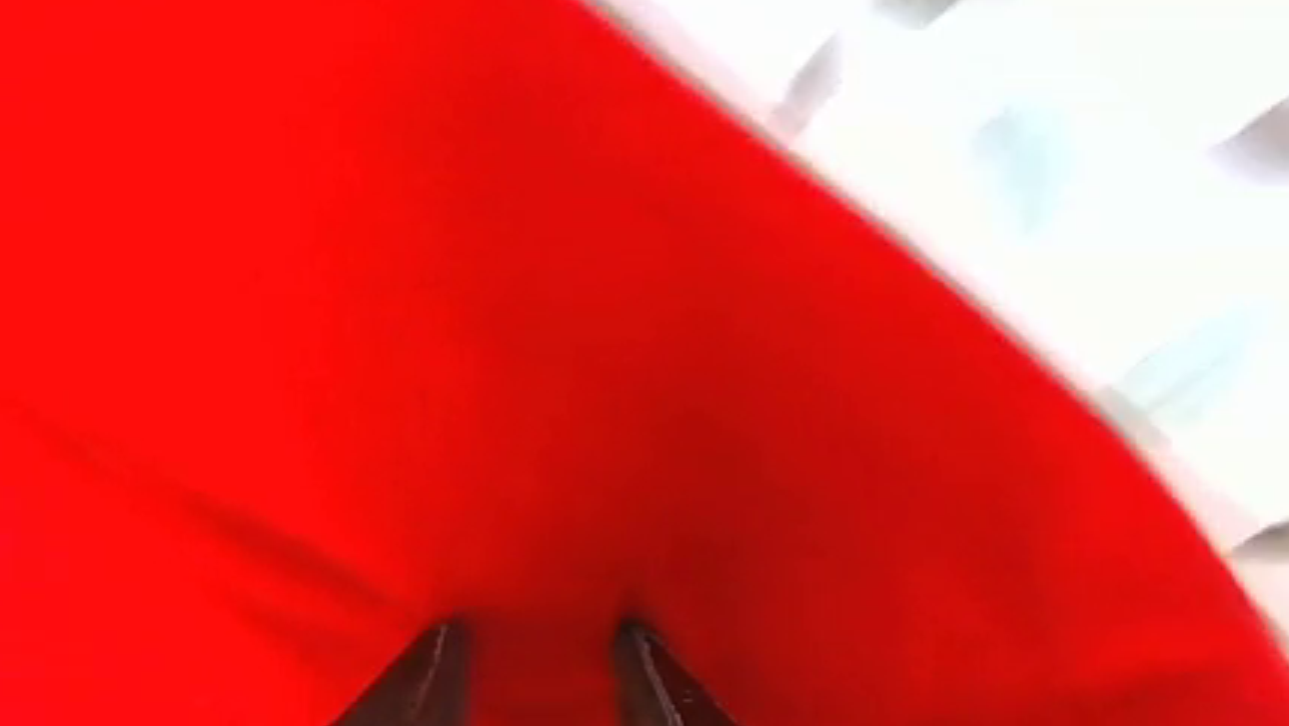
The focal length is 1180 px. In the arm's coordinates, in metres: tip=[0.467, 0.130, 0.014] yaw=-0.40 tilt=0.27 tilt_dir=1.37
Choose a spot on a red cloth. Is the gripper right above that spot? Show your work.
Red cloth: pixel (142, 277)
Spot straight below the gripper: (538, 633)
Offset right in the image ≈ -0.043 m
Offset up in the image ≈ 0.048 m
Image right, in the arm's axes = (cos(yaw), sin(yaw)) = (cos(-0.40), sin(-0.40)) = (0.921, -0.389)
Image up, in the arm's axes = (-sin(yaw), cos(yaw)) = (0.389, 0.921)
Move = offset right × image right + offset up × image up = -0.043 × (0.921, -0.389) + 0.048 × (0.389, 0.921) = (-0.021, 0.061) m
Target = tip + move = (0.467, 0.130) + (-0.021, 0.061) = (0.446, 0.191) m
Distance to move = √((-0.021)² + 0.061²) = 0.065 m
Lined up (within 0.02 m)? 0.065 ≥ 0.02, so no
